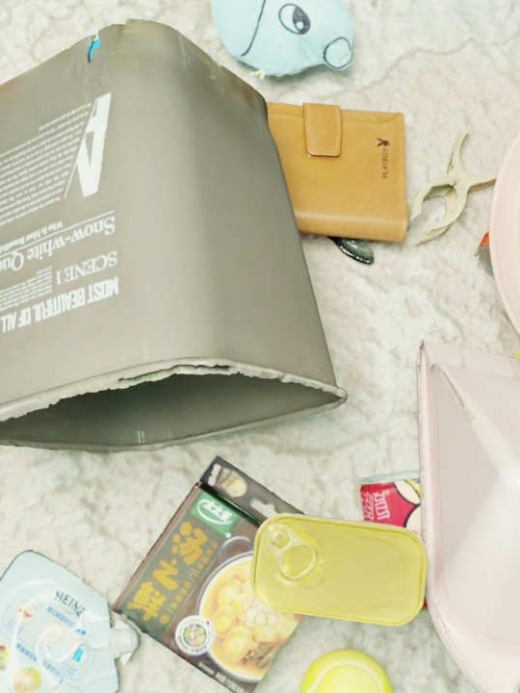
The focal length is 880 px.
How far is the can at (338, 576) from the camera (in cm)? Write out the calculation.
Opposite edges: (252, 559), (426, 580)
Actual size ≈ 11.0 cm
Size in pixels = √((426 - 252)² + (580 - 559)²) = 175 px
Depth = focal length × actual size / size in pixels = 880 × 11.0 / 175 = 55.3 cm
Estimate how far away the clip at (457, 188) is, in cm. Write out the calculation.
Opposite edges: (466, 132), (415, 244)
Actual size ≈ 9.5 cm
Size in pixels = √((466 - 415)² + (244 - 132)²) = 123 px
Depth = focal length × actual size / size in pixels = 880 × 9.5 / 123 = 68.0 cm
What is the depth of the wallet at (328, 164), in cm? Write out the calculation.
Opposite edges: (270, 131), (404, 131)
Actual size ≈ 10.1 cm
Size in pixels = 404 - 270 = 134 px
Depth = focal length × actual size / size in pixels = 880 × 10.1 / 134 = 66.3 cm
